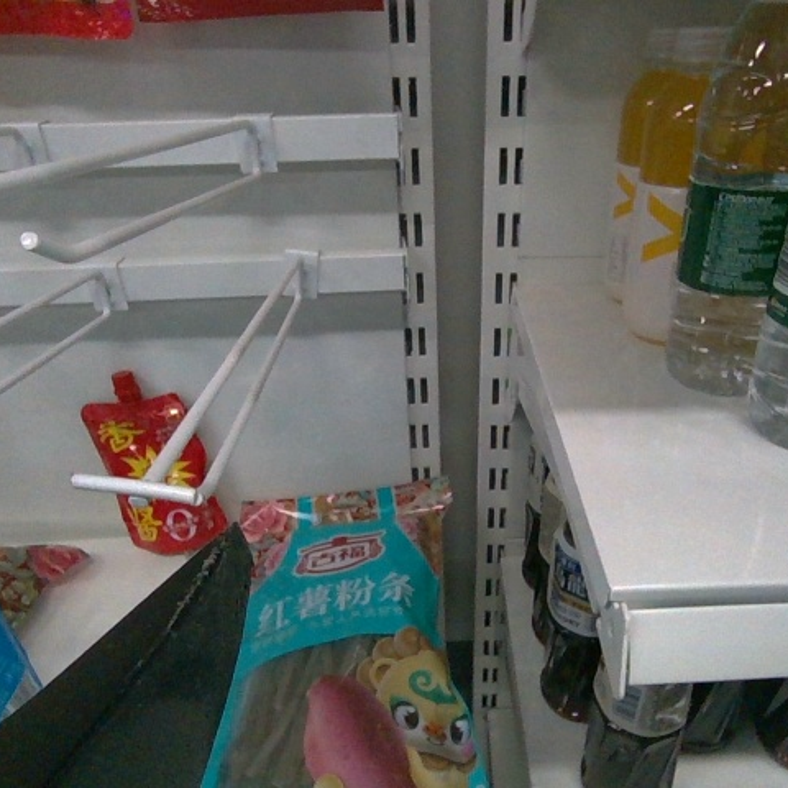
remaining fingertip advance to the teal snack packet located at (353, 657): 9.3 in
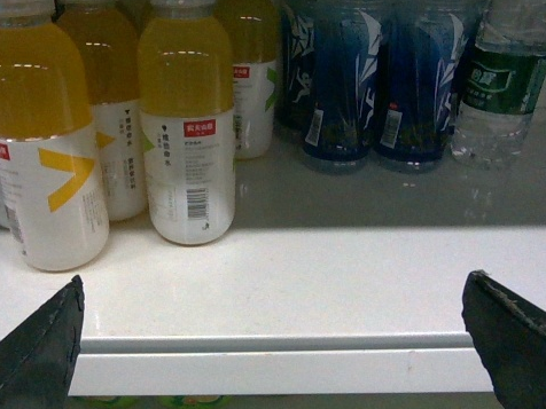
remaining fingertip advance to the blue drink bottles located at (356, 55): 13.0 in
